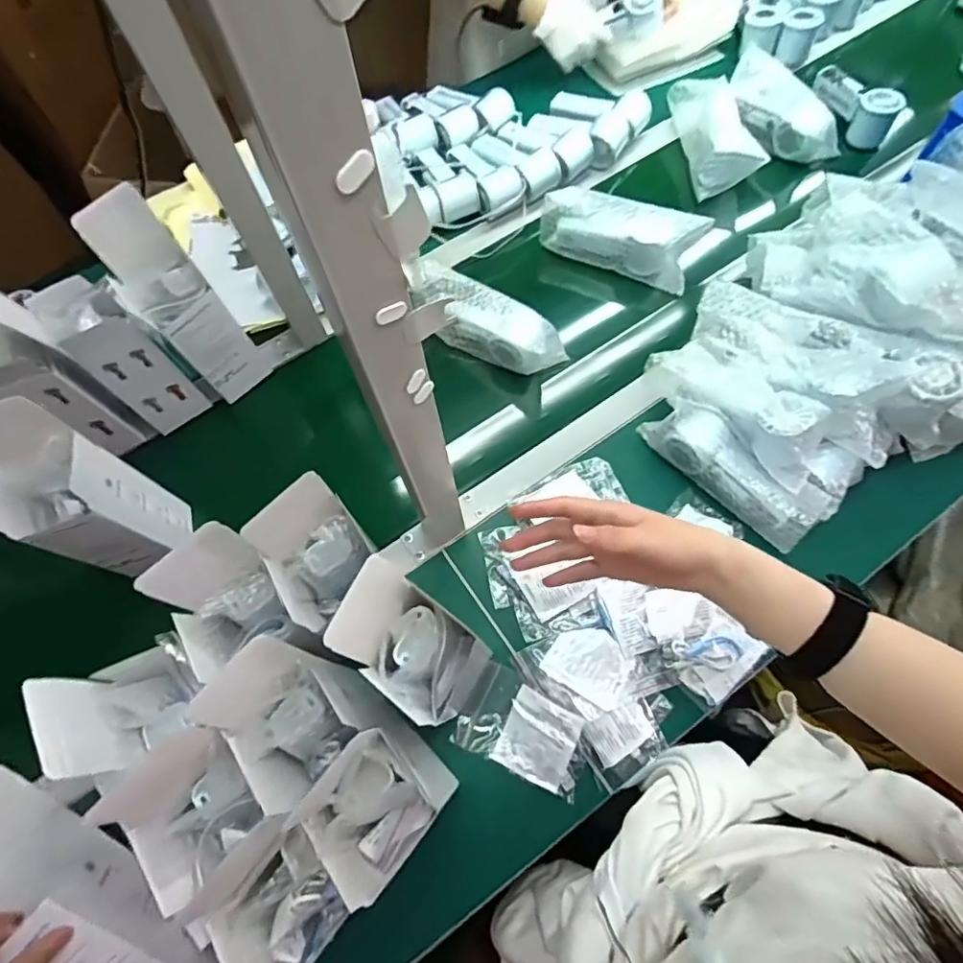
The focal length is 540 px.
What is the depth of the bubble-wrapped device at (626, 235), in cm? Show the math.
Endpoints: (544, 196), (705, 234)
Actual size ~ 23.0 cm
Size in the image = sqrt((705 - 544)**2 + (234 - 196)**2) = 165 px
Depth = focal length * actual size / size in the image = 540 * 23.0 / 165 = 75.3 cm
